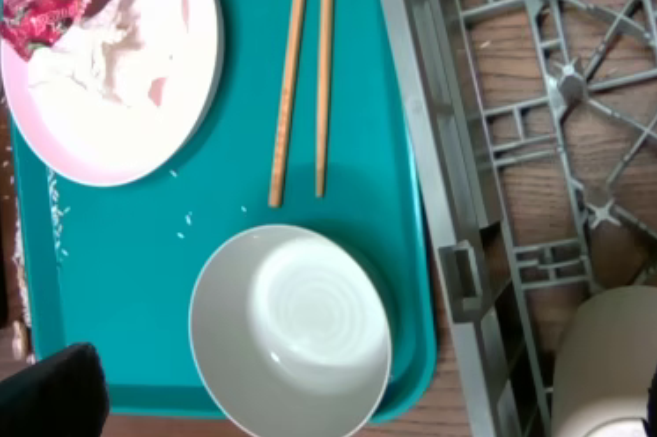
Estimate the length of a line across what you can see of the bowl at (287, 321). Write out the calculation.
Physical size ≈ 11.2 cm
Opposite edges: (191, 338), (390, 338)
Apparent size = 390 − 191 = 199 px
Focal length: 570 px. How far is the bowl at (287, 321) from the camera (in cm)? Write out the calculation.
Depth = focal length × physical size ÷ apparent size = 570 × 11.2 ÷ 199 = 32.1 cm
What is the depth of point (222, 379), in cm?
32.2
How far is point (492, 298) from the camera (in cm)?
24.4
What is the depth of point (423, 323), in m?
0.309
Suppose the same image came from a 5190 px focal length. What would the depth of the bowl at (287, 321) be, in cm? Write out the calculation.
Depth = focal length × physical size ÷ apparent size = 5190 × 11.2 ÷ 199 = 292.1 cm
